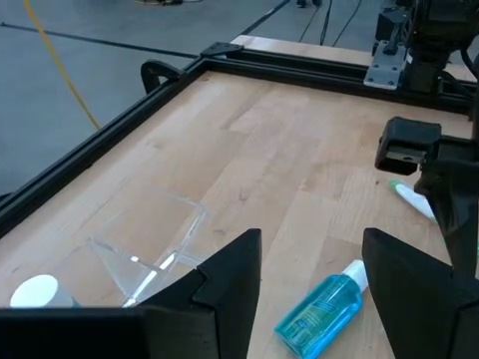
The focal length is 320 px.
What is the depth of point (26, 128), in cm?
190.7
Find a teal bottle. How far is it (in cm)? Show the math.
Pixel: (320, 306)
Endpoints: (311, 291), (345, 324)
Size in pixels = √((345 - 311)² + (324 - 291)²) = 47 px
True size ≈ 3.5 cm
Depth = focal length × true size / size in pixels = 320 × 3.5 / 47 = 23.8 cm
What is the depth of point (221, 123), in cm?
45.5
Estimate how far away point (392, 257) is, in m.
0.08
